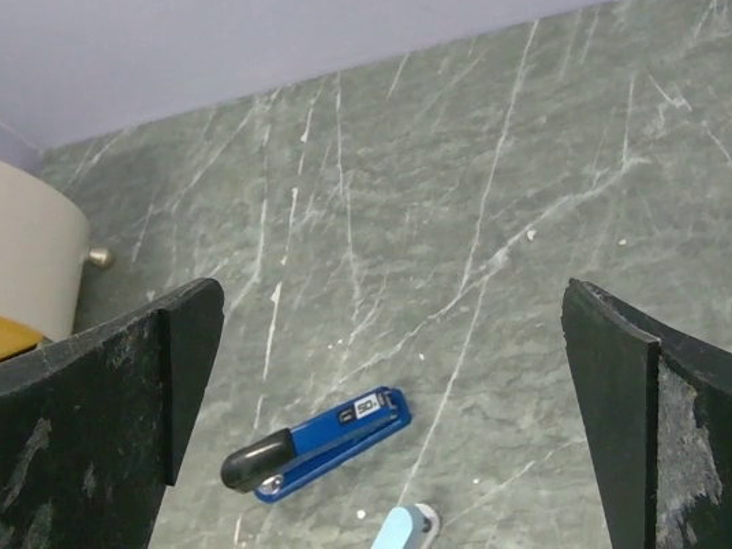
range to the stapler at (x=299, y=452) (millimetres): 457
